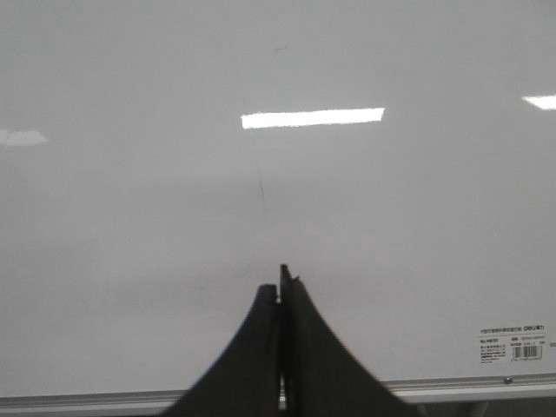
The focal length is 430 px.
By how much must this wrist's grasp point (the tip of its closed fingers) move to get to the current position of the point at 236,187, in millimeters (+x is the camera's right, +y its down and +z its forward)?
(-30, -40, 187)

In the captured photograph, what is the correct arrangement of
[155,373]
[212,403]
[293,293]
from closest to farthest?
[212,403] → [293,293] → [155,373]

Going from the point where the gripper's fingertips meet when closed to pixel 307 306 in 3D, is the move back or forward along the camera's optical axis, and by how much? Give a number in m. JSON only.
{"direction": "back", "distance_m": 0.019}

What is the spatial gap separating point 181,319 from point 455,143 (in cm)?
23.4

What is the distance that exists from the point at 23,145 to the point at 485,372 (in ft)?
1.262

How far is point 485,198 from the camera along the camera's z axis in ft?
1.004

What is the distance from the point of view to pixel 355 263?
31.1cm

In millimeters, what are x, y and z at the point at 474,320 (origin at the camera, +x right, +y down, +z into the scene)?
(151, 92, 327)

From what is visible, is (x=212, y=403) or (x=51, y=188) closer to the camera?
(x=212, y=403)

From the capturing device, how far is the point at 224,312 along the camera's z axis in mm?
317

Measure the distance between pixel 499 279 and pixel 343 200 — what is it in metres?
0.134

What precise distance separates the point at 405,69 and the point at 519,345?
8.95 inches

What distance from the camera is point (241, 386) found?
69 millimetres

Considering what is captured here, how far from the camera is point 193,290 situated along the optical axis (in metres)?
0.314

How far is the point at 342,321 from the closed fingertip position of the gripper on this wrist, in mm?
221

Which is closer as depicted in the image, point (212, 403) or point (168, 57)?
point (212, 403)

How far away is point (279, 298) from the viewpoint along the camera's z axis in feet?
0.346

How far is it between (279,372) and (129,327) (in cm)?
26.7

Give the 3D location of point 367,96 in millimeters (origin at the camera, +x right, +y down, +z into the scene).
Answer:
(64, -71, 298)

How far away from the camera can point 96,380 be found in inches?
12.87

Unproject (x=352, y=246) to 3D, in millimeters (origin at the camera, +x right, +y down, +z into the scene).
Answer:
(55, 34, 308)

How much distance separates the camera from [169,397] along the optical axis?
0.331 metres

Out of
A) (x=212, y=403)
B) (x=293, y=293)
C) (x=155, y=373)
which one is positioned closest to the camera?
(x=212, y=403)

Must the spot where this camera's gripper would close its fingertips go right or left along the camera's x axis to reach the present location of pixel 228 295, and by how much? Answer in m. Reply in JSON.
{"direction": "left", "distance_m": 0.038}

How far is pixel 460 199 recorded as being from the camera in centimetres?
30.7

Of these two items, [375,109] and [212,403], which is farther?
[375,109]

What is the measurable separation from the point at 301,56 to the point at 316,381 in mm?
262
